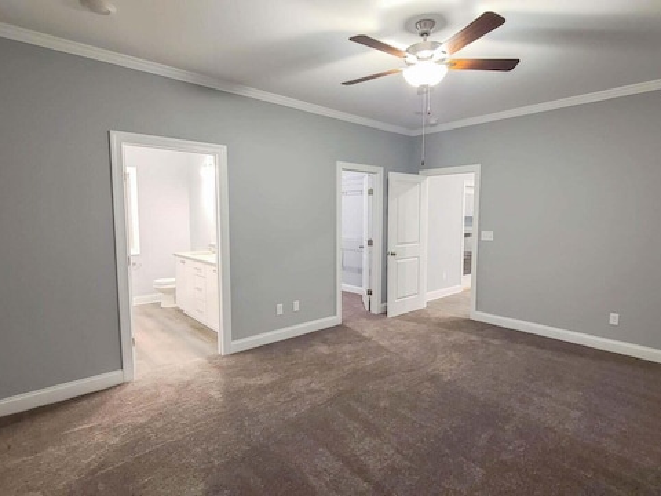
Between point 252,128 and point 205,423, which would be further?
point 252,128

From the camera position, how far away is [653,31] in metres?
2.45

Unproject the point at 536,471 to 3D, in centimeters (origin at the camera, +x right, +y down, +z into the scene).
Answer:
(116, 126, 209)

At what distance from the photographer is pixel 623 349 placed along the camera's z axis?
3752 millimetres

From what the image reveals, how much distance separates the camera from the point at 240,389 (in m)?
3.11

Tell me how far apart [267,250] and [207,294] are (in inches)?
45.3

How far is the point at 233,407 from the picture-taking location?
9.29 ft

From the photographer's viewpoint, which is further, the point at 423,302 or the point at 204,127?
the point at 423,302

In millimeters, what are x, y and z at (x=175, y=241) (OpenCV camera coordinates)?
(-2583, -103, 6380)

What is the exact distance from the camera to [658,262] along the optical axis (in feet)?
11.5

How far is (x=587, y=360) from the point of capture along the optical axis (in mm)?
3612

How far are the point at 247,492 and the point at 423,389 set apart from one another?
1.64 metres

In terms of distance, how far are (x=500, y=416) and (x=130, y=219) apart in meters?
5.69

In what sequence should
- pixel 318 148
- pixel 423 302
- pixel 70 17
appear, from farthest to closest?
1. pixel 423 302
2. pixel 318 148
3. pixel 70 17

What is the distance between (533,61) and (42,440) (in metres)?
4.42

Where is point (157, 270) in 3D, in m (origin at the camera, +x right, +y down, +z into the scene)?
(-2.80, 0.37, 6.21)

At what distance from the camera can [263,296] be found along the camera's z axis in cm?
406

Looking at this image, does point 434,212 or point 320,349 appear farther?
point 434,212

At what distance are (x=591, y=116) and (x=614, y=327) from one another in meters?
2.20

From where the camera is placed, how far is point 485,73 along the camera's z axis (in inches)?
127

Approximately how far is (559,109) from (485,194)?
122 centimetres

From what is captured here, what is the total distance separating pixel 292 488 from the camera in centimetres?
200

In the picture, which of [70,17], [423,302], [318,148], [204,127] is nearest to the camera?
[70,17]
